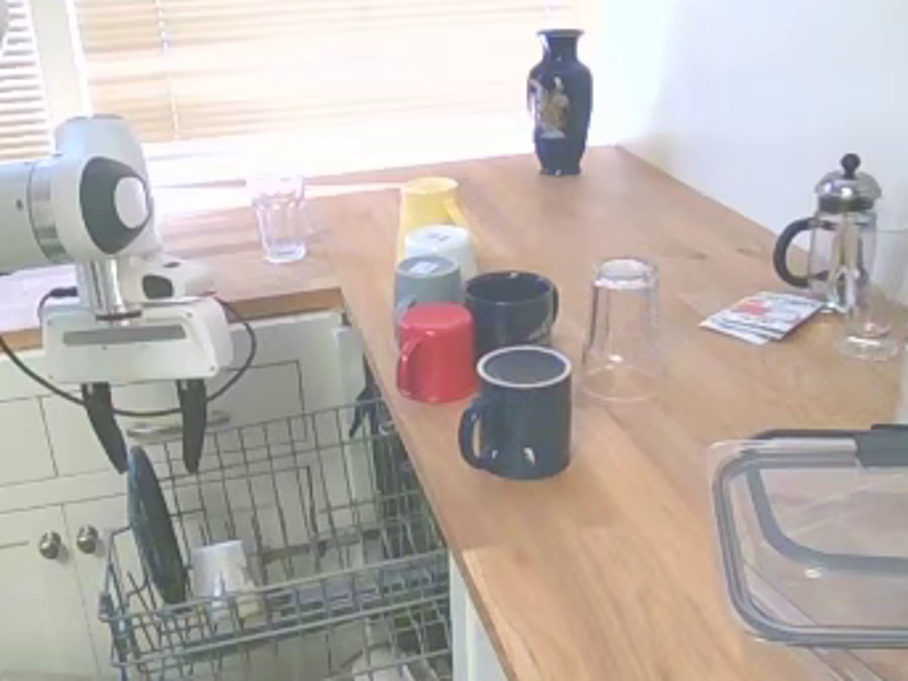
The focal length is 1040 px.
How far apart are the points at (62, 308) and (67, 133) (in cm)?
18.5
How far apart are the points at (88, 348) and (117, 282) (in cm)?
9.5
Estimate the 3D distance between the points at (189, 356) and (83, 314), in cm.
12.2
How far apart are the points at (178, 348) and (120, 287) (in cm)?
8.0
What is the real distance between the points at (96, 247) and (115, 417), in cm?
23.6
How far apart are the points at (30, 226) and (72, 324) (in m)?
0.174
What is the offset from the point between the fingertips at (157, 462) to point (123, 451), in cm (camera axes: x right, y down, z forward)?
-3.9, -0.9, 1.4
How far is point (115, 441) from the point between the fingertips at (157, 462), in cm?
4.9
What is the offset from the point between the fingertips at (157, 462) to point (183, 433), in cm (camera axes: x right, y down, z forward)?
3.4, -3.3, -3.2
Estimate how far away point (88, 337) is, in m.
1.036
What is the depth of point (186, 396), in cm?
101.8
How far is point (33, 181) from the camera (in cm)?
88.5
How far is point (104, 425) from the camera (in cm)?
105.8
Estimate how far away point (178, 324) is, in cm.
99.8
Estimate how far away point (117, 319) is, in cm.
100.2
